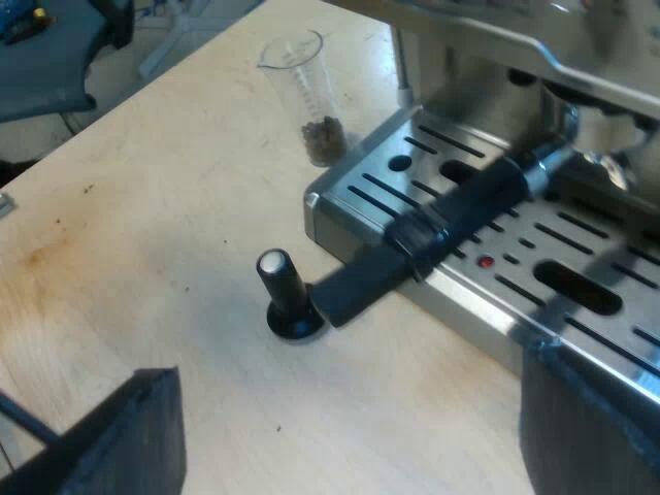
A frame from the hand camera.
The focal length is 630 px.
Need depth of pixel x=411, y=237 from the camera. (in cm) Format: JSON Answer: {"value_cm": 29.6}
Along the viewing direction, how far away is pixel x=442, y=301? (in cm) Format: JSON Answer: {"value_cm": 41.4}
Which is the more faraway one, pixel x=572, y=120 or pixel x=600, y=205? Format: JSON Answer: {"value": "pixel x=600, y=205"}
Which is closer to where the photo was taken from, pixel x=324, y=223 or pixel x=344, y=46? Format: JSON Answer: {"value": "pixel x=324, y=223"}
How much distance separates the camera from pixel x=65, y=320? (in cm) Format: JSON Answer: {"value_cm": 54.1}
